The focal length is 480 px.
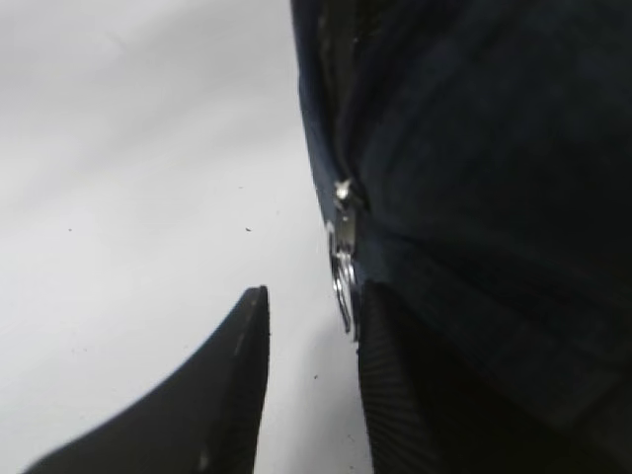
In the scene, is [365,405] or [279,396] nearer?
[365,405]

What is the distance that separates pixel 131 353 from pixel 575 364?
15.3 centimetres

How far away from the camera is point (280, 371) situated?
17.4 centimetres

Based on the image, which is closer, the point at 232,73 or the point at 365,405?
the point at 365,405

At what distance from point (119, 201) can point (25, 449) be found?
0.108 meters

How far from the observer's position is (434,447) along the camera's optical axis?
61mm

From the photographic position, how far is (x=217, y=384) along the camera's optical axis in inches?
3.04

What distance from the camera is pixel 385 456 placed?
94 mm

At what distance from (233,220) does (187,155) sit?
0.170 ft

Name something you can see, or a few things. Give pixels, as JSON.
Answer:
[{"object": "metal zipper ring", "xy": [342, 268]}]

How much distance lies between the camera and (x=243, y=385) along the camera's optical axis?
0.085m

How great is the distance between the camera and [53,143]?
0.858 ft

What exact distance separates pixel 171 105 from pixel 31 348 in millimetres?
142

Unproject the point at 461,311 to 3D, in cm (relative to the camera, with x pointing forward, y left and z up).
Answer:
(10.0, -2.9, -1.9)

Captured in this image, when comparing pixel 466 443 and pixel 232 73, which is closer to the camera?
pixel 466 443

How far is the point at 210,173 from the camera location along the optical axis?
23.6 cm

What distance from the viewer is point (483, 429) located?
0.214 feet

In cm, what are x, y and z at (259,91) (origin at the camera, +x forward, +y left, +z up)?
(27.0, 3.3, 7.1)
